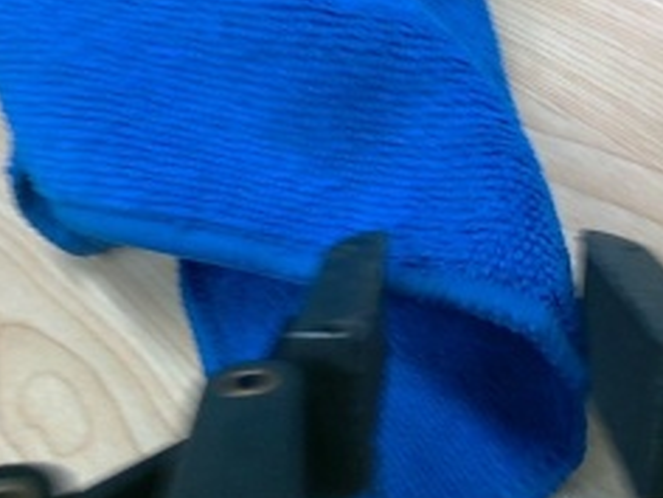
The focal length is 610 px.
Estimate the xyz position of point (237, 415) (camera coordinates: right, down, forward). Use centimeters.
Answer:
(-0.9, 1.7, 6.4)

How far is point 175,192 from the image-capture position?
0.106m

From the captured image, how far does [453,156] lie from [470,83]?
0.013 meters

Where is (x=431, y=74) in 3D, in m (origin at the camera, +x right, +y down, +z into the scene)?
(0.016, -0.028, 0.098)

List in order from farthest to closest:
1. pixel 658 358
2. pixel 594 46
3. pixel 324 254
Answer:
pixel 594 46
pixel 324 254
pixel 658 358

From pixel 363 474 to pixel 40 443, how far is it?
10.0 centimetres

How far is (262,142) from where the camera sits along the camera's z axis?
10.3 cm

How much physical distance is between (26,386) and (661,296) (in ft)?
0.463

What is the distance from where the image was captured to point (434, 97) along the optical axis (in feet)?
0.321

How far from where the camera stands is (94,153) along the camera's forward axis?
11.2 centimetres

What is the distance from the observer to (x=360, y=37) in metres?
0.100

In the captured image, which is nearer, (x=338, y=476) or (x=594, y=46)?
(x=338, y=476)

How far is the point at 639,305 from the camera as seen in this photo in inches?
2.77

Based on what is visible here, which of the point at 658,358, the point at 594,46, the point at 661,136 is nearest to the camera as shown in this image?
the point at 658,358

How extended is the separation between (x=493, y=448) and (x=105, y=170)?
0.079 meters

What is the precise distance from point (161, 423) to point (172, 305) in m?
0.029

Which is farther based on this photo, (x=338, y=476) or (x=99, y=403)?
(x=99, y=403)

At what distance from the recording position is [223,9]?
106mm

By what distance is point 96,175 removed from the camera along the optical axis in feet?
0.363

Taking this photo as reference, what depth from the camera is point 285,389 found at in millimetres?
67

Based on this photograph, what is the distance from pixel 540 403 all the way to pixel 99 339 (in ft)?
0.352

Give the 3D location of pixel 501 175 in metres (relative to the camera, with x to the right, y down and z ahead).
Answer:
(0.027, -0.012, 0.093)

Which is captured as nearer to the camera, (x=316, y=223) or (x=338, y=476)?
(x=338, y=476)
